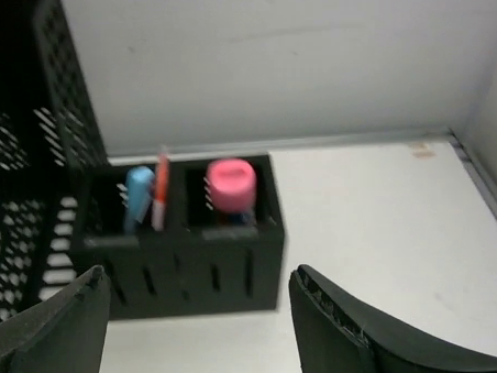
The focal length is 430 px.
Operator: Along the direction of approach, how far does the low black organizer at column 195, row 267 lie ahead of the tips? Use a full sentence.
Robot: Counting only the direction the gripper points, the low black organizer at column 195, row 267 is ahead of the jaw tips by 5.3 in.
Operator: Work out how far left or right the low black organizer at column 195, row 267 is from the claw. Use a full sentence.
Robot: The lateral offset of the low black organizer at column 195, row 267 from the gripper fingertips is 0.2 in left.
